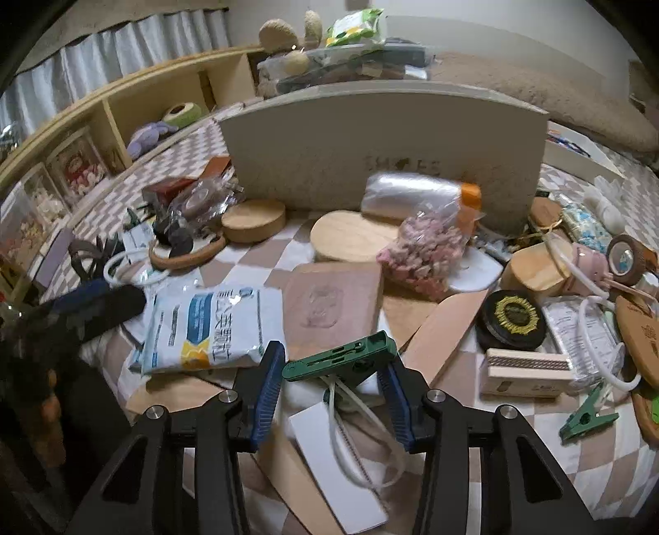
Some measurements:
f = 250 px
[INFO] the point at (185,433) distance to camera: 0.061 m
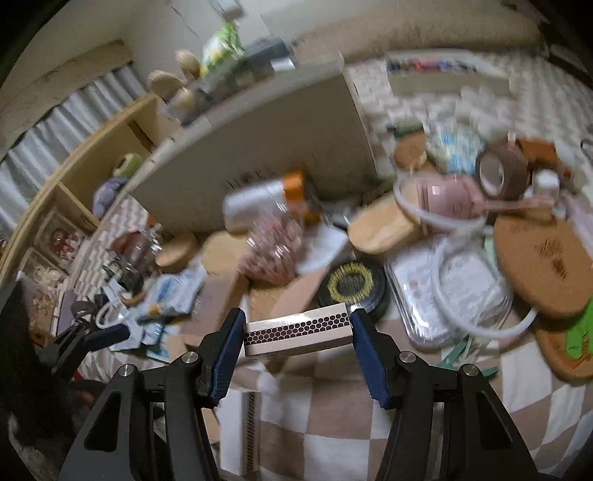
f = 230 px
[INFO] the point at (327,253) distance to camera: 0.180 m
